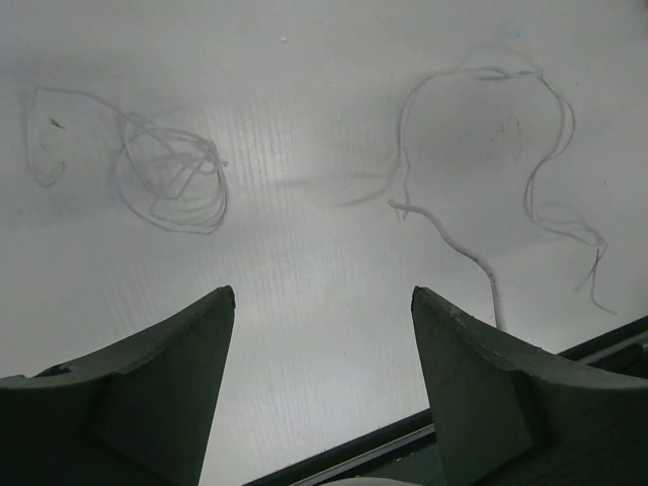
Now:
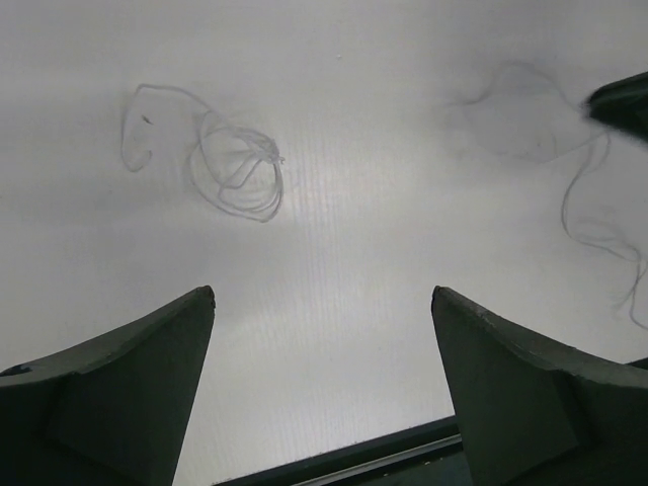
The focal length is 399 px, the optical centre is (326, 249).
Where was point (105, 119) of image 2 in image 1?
[1, 126]
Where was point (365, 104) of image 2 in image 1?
[316, 95]
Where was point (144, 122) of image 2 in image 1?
[53, 125]
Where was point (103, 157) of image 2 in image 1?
[5, 171]
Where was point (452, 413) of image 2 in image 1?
[424, 408]
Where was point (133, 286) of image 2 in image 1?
[61, 316]
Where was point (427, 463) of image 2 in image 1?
[399, 459]
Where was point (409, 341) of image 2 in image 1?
[375, 344]
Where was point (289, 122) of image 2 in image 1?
[230, 118]
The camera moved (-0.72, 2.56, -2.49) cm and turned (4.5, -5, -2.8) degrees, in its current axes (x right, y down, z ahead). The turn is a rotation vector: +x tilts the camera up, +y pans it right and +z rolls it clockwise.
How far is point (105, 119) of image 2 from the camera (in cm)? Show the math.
In image 1: (1, 126)
Lens distortion: small
Without the rotation = (1, 126) rotated by (-4.5, 5, 2.8) degrees = (66, 152)
Disparity in x = 66 - 105 = -39 px
Pixels from centre = 66 - 326 = -260 px
Depth = (focal length × move right - pixels from centre × move ahead) / disparity = (399 × (-0.72) - (-260) × (-2.49)) / (-39) = (-287.28 - 647.4) / (-39) = -934.68 / (-39) = 24.0 cm
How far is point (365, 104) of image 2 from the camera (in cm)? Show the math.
In image 1: (316, 95)
Lens distortion: small
Without the rotation = (316, 95) rotated by (-4.5, 5, 2.8) degrees = (357, 130)
Disparity in y = 130 - 104 = 26 px
Pixels from centre = 130 - 249 = -119 px
Depth = (focal length × move down - pixels from centre × move ahead) / disparity = (399 × 2.56 - (-119) × (-2.49)) / 26 = (1021.44 - 296.31) / 26 = 725.13 / 26 = 27.9 cm
